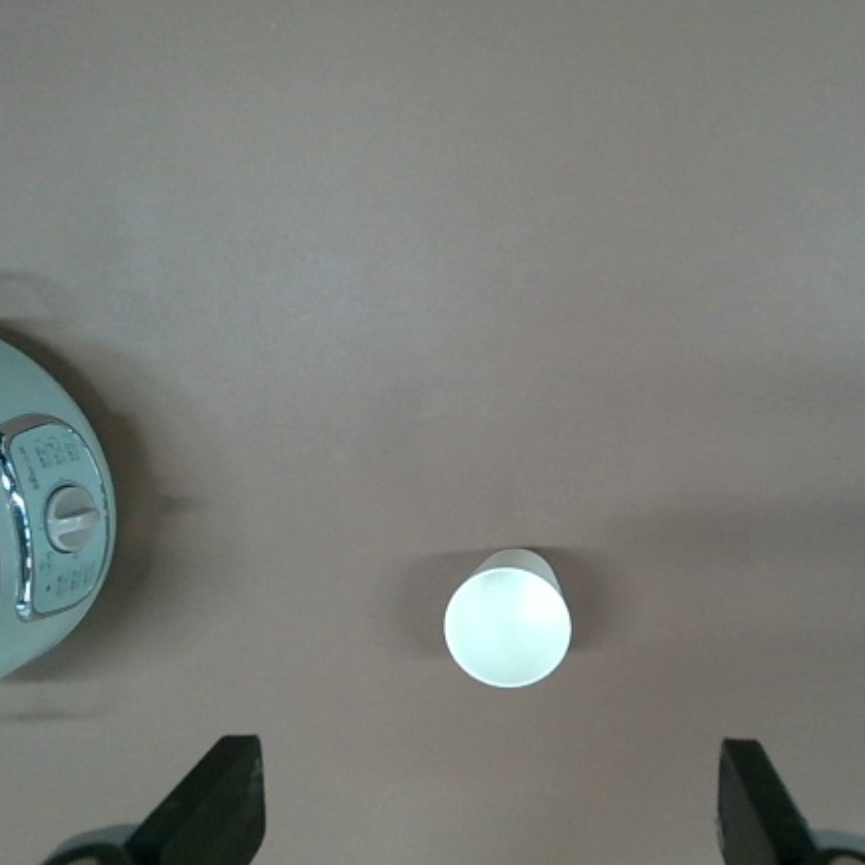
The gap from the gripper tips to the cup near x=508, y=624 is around 30 cm.
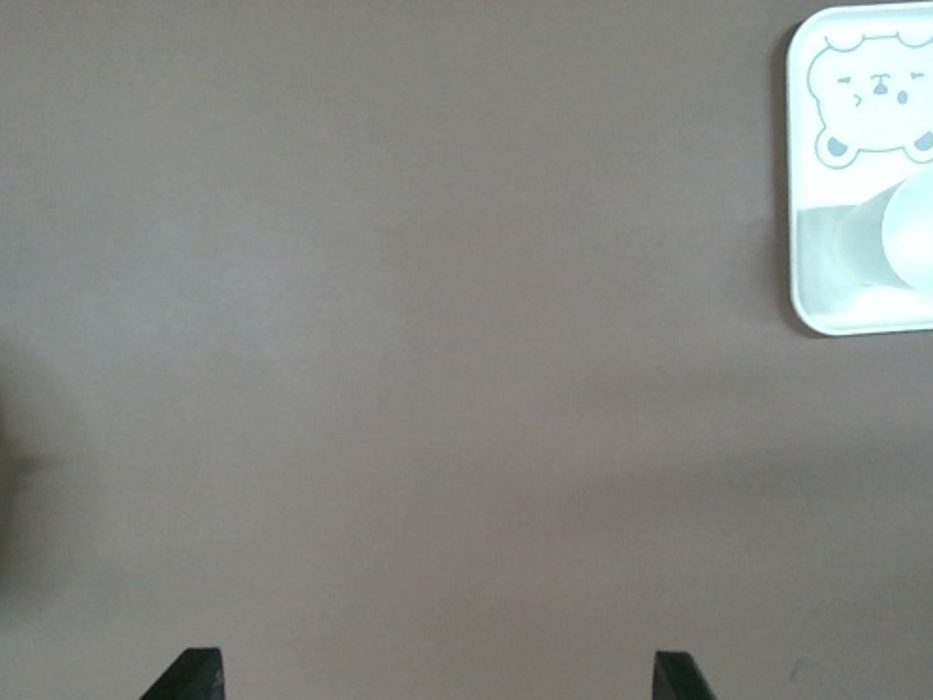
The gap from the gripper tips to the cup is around 44 cm.
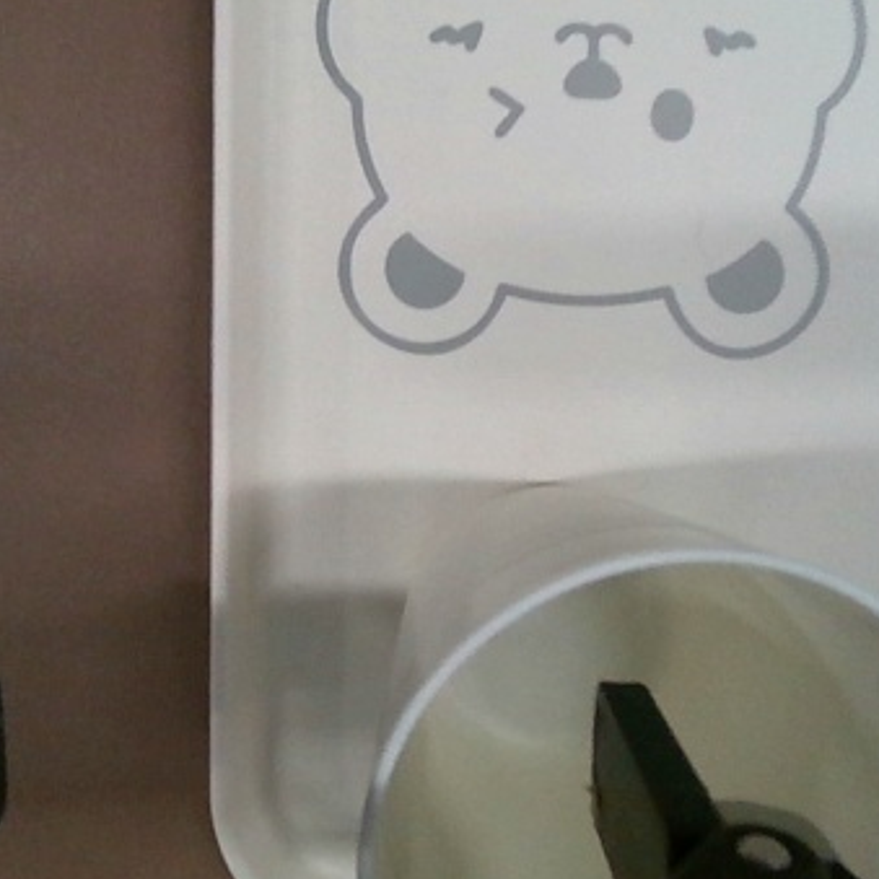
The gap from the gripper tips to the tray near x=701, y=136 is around 13 cm.
